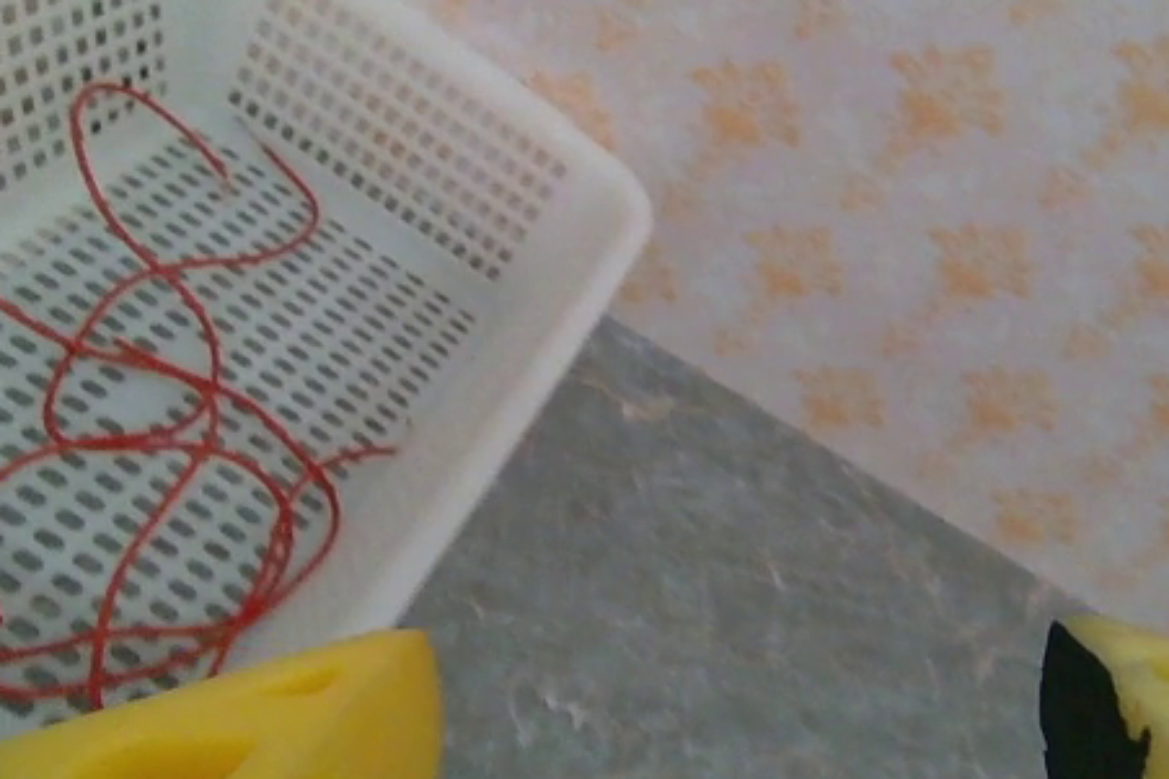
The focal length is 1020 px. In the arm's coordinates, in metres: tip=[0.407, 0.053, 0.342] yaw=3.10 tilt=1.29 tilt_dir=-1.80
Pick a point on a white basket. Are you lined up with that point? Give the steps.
White basket: at (482, 236)
Where the gripper would land if it went straight down: below the picture
Gap right in the picture ≈ 0.024 m
Gap up in the picture ≈ 0.346 m
Picture right, in the arm's axes = (cos(yaw), sin(yaw)) = (cos(3.10), sin(3.10)) = (-0.999, 0.042)
Picture up, in the arm's axes = (-sin(yaw), cos(yaw)) = (-0.042, -0.999)
Move = gap right × picture right + gap up × picture up = 0.024 × (-0.999, 0.042) + 0.346 × (-0.042, -0.999) = (-0.039, -0.345) m
Target = tip + move = (0.407, 0.053) + (-0.039, -0.345) = (0.368, -0.292) m
Length of the move = √((-0.039)² + (-0.345)²) = 0.347 m
Lined up (within 0.02 m)? 0.347 ≥ 0.02, so no
